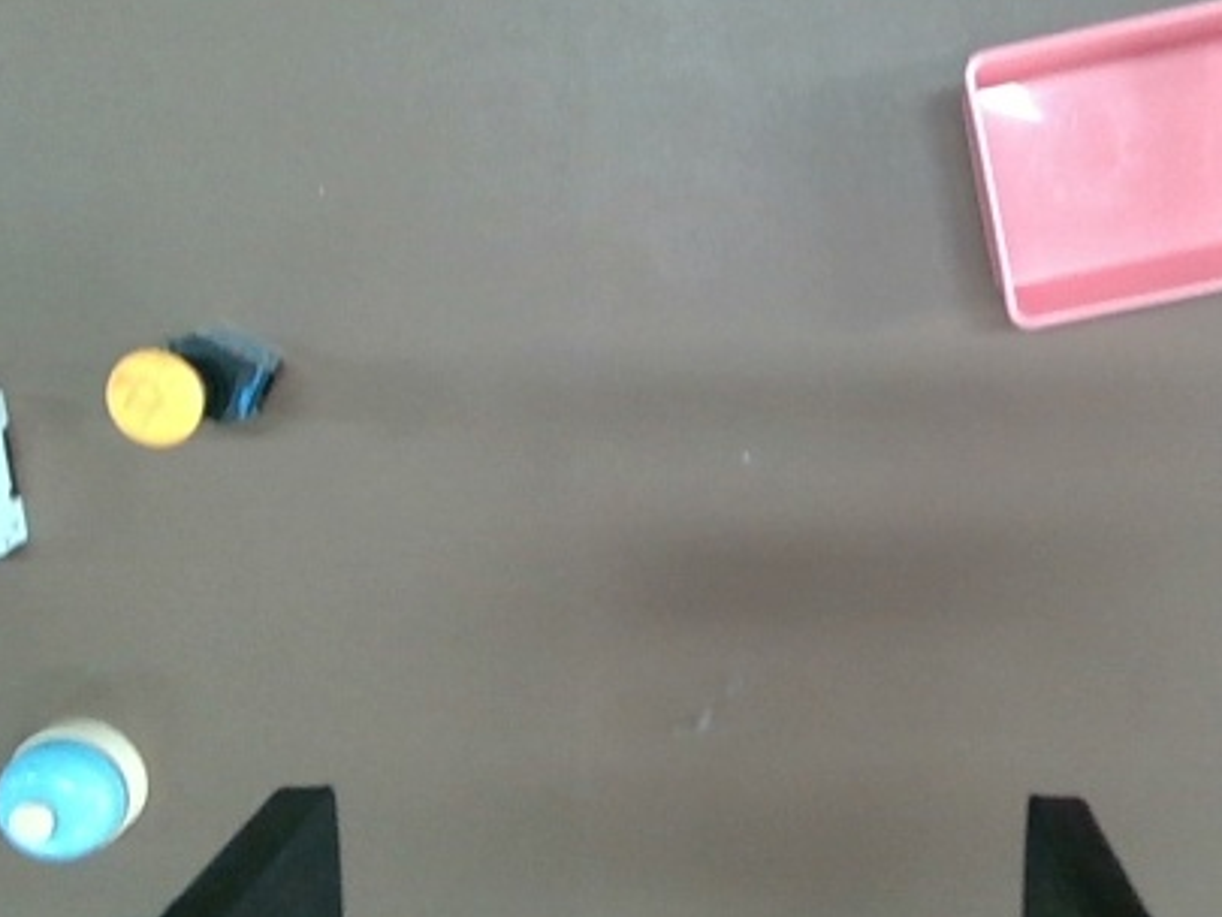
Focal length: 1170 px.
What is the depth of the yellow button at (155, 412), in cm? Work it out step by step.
True size ≈ 3.9 cm
Opposite edges: (155, 351), (155, 447)
Size in pixels = 447 - 351 = 96 px
Depth = focal length · true size / size in pixels = 1170 · 3.9 / 96 = 47.5 cm
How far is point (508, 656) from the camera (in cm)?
56.9
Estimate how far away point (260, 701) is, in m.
0.576
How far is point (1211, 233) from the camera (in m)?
0.528
